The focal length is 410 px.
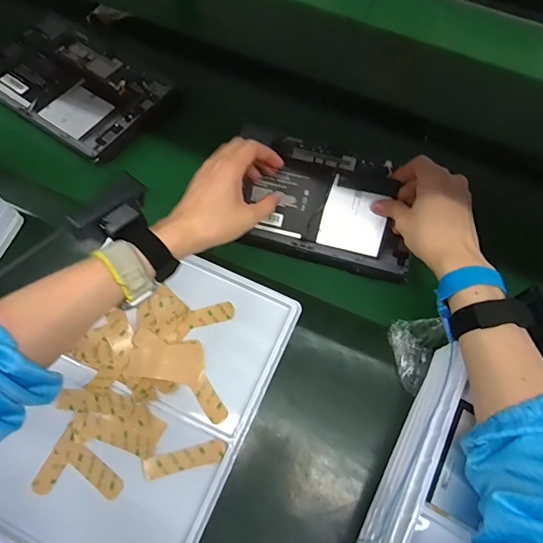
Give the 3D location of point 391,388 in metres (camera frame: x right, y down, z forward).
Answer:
(0.132, 0.128, 0.456)

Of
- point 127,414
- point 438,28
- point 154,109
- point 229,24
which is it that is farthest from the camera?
point 229,24

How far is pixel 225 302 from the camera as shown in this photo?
463mm

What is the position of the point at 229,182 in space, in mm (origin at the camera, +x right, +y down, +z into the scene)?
(-40, -85, 396)

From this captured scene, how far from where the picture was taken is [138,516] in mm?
391

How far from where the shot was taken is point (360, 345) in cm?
46.7

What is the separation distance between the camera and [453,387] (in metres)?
0.377

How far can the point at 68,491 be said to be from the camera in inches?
15.63

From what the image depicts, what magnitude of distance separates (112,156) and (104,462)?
383 millimetres

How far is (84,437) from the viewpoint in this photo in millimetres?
413

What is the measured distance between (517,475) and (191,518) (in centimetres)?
27.9

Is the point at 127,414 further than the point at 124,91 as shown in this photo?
No

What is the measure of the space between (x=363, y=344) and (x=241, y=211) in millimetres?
204

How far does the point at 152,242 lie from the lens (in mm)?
371

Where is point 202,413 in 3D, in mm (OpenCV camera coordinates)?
(-72, 146, 428)

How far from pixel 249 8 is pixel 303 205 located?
0.769 m

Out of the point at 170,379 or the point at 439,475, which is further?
the point at 170,379

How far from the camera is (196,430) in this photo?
1.383 feet

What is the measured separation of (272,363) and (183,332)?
0.104 metres

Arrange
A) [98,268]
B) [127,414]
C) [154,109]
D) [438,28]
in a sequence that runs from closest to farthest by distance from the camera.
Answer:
[98,268], [127,414], [154,109], [438,28]

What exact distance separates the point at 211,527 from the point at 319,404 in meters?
0.158

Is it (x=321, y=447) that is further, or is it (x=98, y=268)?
(x=321, y=447)

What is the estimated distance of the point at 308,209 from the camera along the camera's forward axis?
0.496m
